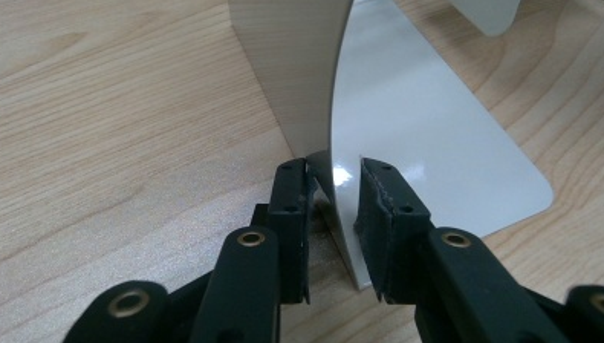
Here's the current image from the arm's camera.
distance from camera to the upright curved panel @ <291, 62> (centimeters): 9.4
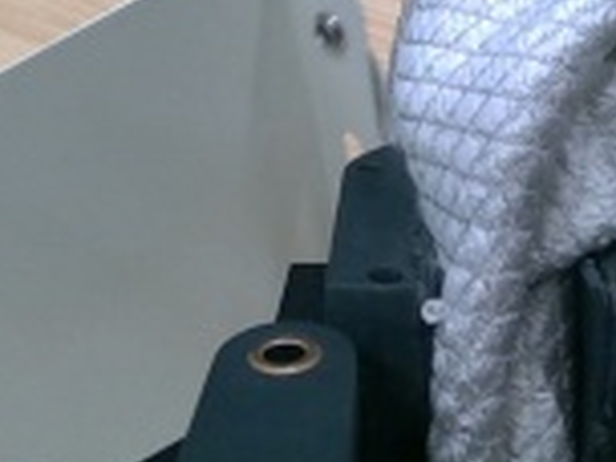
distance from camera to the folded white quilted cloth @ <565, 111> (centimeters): 7.8
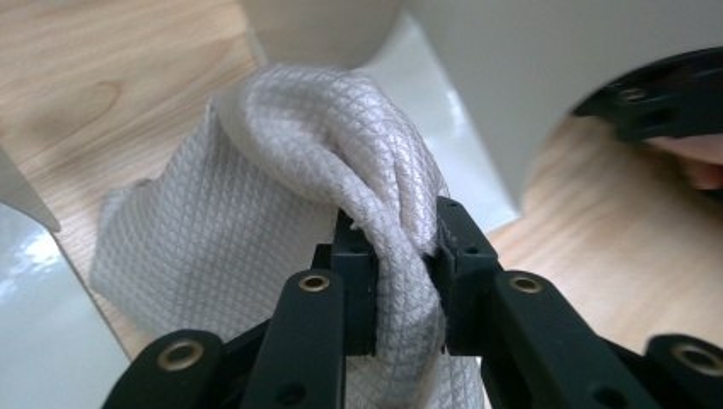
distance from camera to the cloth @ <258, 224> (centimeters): 11.6
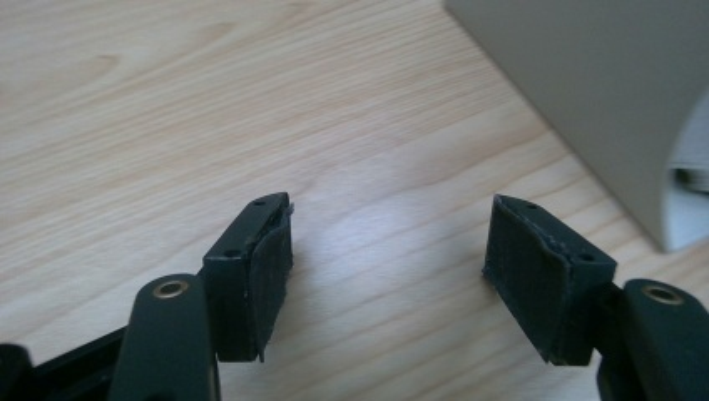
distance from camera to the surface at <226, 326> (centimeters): 6.7
